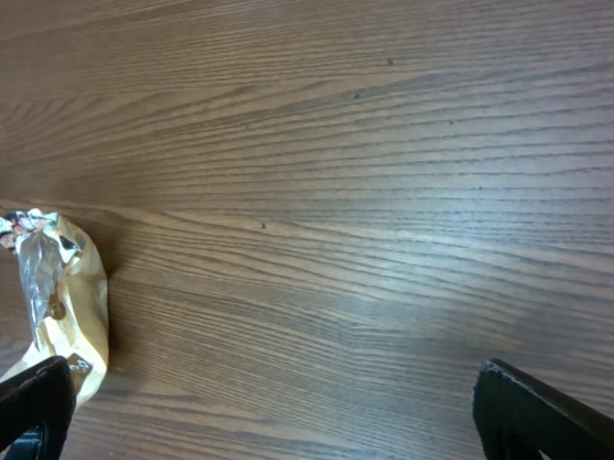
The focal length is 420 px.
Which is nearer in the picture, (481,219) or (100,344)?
(481,219)

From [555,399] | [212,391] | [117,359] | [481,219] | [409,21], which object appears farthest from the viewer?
[117,359]

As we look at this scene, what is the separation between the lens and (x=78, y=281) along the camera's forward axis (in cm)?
36.5

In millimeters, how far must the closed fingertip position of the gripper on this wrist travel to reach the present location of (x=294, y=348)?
252

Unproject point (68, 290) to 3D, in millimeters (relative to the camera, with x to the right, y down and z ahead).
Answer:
(-212, 54, 350)

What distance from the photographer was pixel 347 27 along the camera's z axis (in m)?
0.346

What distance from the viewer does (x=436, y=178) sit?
1.025ft

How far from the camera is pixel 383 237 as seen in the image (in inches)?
12.67

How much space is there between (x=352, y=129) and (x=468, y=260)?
13.3 centimetres

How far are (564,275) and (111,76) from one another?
45.6cm

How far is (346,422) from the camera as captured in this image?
12.60 inches

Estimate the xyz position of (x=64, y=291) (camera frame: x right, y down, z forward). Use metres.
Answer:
(-0.214, 0.055, 0.348)

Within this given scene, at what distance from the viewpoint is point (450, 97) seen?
313 millimetres

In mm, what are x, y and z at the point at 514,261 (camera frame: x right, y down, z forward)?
(139, 21, 291)

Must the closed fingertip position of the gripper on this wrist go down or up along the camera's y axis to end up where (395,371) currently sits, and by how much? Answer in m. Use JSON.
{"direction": "down", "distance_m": 0.069}

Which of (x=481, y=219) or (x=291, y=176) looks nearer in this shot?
(x=481, y=219)

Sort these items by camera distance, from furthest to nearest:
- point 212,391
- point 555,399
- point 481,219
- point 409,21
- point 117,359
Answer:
point 117,359, point 212,391, point 409,21, point 481,219, point 555,399

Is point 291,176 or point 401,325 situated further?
point 291,176

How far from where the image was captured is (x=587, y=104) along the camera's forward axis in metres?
0.284

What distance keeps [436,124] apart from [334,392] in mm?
218

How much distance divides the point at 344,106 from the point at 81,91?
314 mm

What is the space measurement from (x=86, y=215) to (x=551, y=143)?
0.430 meters

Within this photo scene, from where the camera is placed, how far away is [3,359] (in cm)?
46.1

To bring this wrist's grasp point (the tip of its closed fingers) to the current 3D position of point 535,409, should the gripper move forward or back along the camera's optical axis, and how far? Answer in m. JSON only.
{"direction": "back", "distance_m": 0.018}

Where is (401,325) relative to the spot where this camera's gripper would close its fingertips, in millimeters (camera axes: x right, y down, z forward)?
(77, 36, 218)

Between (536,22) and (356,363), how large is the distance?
0.902 feet

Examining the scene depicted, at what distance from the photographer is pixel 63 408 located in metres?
0.087
